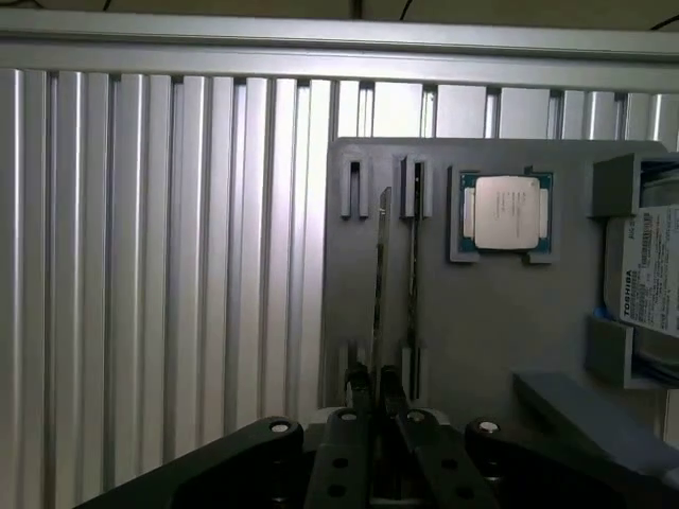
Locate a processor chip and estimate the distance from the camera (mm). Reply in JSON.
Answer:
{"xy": [506, 210], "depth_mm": 237}

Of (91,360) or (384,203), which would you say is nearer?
(384,203)

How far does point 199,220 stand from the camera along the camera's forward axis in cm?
26.5

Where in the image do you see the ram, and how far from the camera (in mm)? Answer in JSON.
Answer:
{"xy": [381, 278], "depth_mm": 252}

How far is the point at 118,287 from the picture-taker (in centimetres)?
26.7

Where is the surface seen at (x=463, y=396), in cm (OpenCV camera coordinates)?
(7.7, 8.5, 25.7)

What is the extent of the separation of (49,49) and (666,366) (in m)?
0.393

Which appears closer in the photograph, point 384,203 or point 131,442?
point 384,203

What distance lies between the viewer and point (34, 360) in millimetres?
270

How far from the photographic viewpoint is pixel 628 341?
218mm

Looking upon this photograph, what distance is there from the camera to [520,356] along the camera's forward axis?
0.839ft

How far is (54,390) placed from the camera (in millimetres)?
273

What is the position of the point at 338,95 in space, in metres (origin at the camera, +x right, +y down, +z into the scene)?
(0.000, -0.102, 0.260)

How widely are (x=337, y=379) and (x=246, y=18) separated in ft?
0.755

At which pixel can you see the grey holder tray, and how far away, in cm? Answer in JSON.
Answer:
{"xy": [488, 319], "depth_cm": 25.5}

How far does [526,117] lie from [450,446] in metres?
0.229

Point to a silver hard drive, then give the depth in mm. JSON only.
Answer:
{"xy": [647, 278], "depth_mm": 208}

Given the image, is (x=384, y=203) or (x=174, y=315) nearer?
(x=384, y=203)

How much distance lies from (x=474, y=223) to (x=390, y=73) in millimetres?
106

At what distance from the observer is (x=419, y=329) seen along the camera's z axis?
25.6 cm

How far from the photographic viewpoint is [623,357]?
0.720 ft
